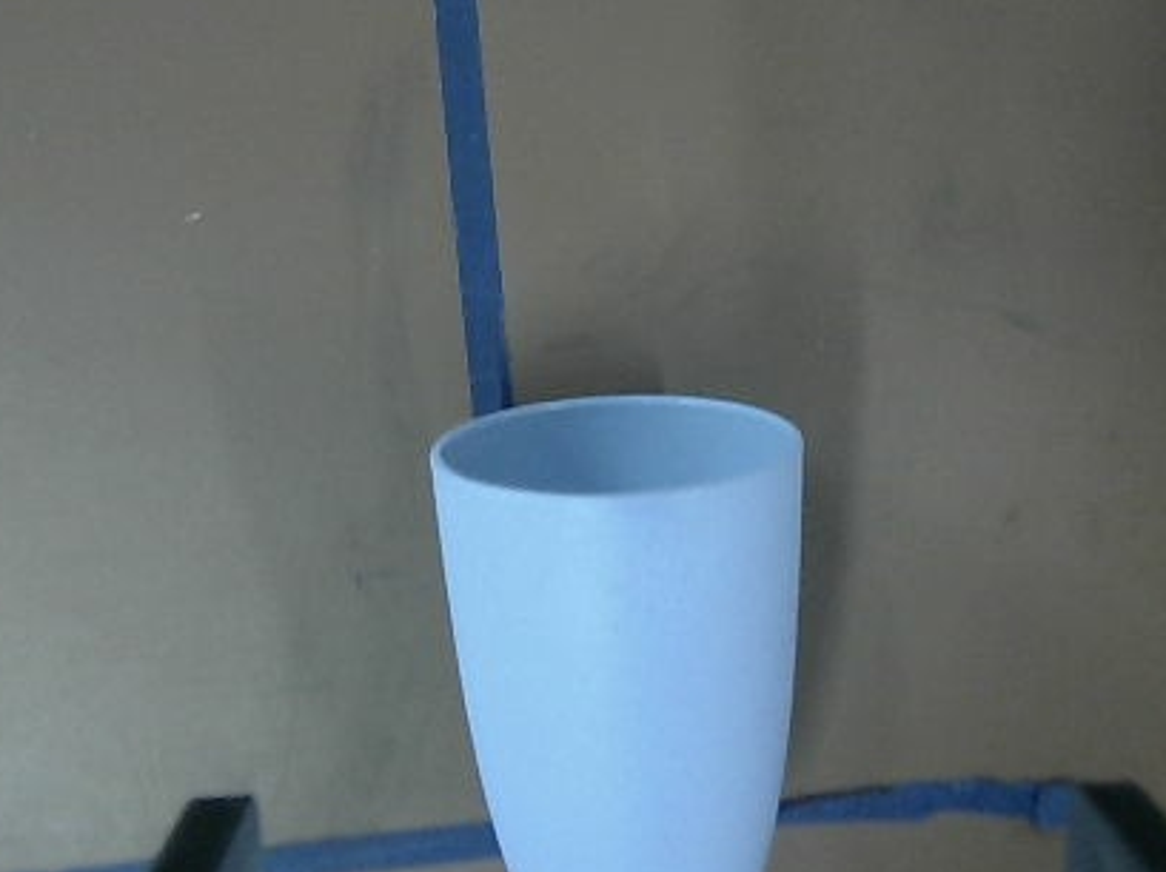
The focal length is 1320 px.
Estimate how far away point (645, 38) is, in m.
0.308
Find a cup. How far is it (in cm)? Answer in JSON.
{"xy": [617, 531], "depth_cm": 24.3}
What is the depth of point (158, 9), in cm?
30.2
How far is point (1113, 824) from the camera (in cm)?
13.3
